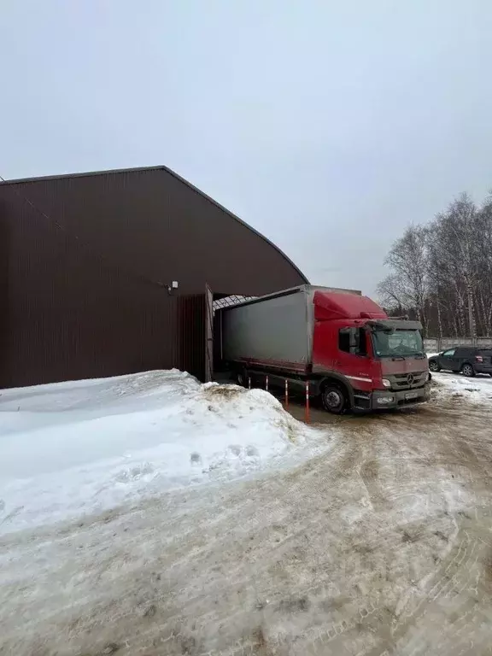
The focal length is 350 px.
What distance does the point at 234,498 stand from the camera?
13.8ft

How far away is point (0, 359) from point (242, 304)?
30.4ft

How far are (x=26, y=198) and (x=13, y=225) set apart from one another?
1.13 meters

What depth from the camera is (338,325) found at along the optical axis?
9422mm

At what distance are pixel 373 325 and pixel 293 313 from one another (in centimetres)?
280

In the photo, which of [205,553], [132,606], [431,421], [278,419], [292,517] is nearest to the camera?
[132,606]

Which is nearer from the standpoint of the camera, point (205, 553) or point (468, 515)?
point (205, 553)

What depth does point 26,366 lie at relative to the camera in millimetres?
12812

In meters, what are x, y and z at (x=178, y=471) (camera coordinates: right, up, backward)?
(-0.93, -2.00, -4.84)

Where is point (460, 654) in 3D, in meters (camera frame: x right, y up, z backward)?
(1.31, -1.99, -2.12)

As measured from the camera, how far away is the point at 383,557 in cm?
306

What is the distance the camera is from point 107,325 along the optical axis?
13953mm

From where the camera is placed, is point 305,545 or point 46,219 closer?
point 305,545

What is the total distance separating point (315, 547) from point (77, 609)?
77.8 inches

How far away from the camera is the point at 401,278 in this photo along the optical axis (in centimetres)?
4378

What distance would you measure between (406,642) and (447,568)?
0.99 meters

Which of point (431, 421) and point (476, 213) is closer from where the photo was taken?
point (431, 421)

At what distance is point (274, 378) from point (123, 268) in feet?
25.2

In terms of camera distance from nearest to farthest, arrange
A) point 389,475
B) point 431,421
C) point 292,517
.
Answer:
point 292,517 < point 389,475 < point 431,421

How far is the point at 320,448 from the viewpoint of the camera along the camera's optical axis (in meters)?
6.27

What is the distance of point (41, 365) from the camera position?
13.0 meters

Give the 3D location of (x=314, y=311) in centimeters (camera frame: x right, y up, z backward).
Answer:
(203, 49, -1028)

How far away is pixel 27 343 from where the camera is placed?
507 inches
